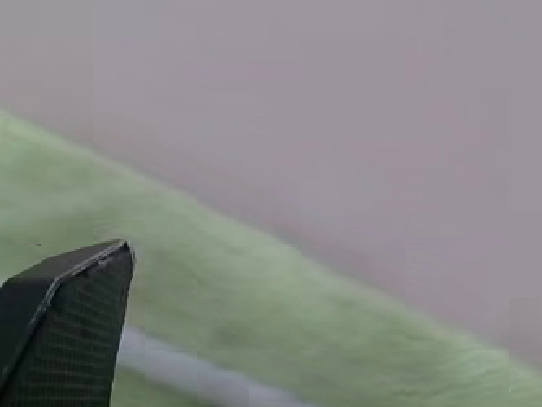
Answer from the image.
I'm trying to figure out if pixel (433, 326) or pixel (77, 393) is closer to the camera. Which?
=> pixel (77, 393)
I'm trying to figure out if pixel (36, 271) or pixel (20, 139) is closer to the camera. Which?
=> pixel (36, 271)
What is the distance between the camera and pixel (21, 360)?
=> 6.6 centimeters
What is the distance between the camera and pixel (59, 301)?
=> 7.5 centimeters
How far is pixel (59, 301) away from pixel (77, 393)?
=> 1.2 centimeters
What's the range from the camera to pixel (51, 329)?
=> 7.2 centimeters
How far apart are pixel (21, 360) and pixel (20, 139) in real space, point to point?
=> 15.9 centimeters
